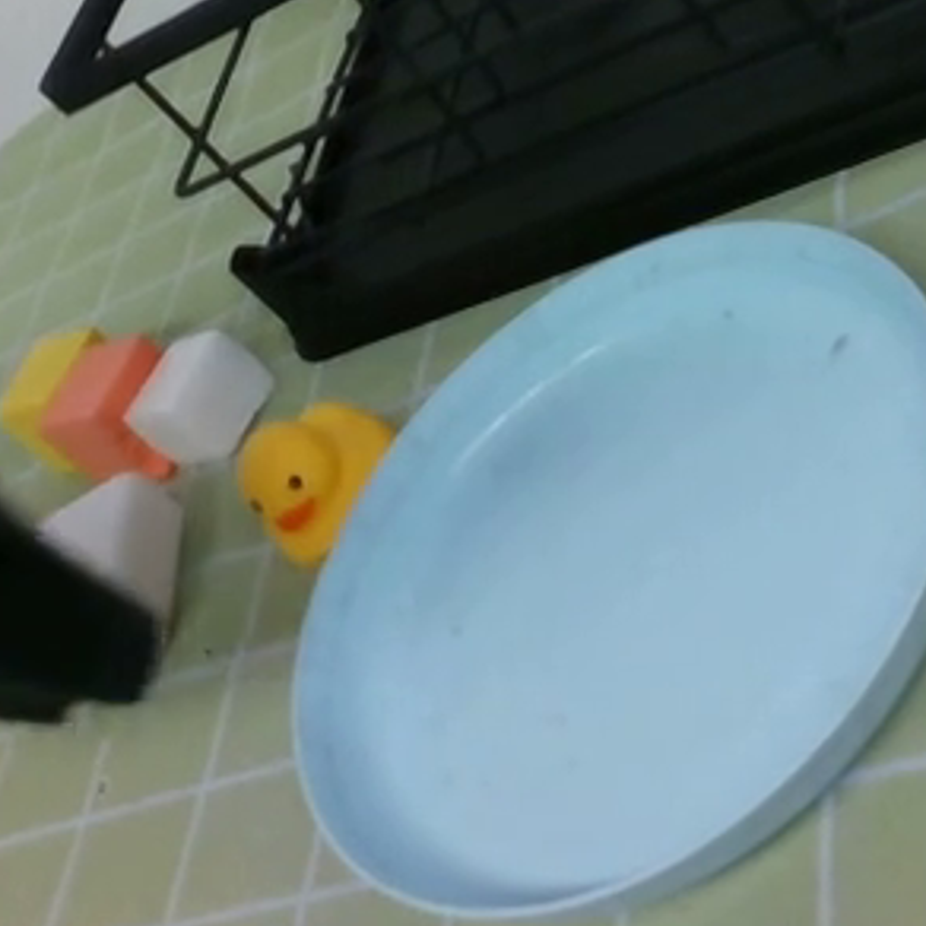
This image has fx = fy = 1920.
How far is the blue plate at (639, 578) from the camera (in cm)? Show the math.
Physical size ≈ 18.8 cm
Edges: (353, 867), (920, 300)
Size in pixels = sqrt((920 - 353)^2 + (867 - 300)^2) = 802 px
Distance = focal length * physical size / size in pixels = 1920 * 18.8 / 802 = 45.0 cm
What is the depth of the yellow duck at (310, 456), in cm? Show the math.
Physical size ≈ 4.2 cm
Edges: (270, 527), (341, 403)
Size in pixels = sqrt((341 - 270)^2 + (527 - 403)^2) = 143 px
Distance = focal length * physical size / size in pixels = 1920 * 4.2 / 143 = 56.4 cm
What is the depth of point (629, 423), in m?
0.510
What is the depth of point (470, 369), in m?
0.541
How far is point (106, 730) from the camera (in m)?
0.565
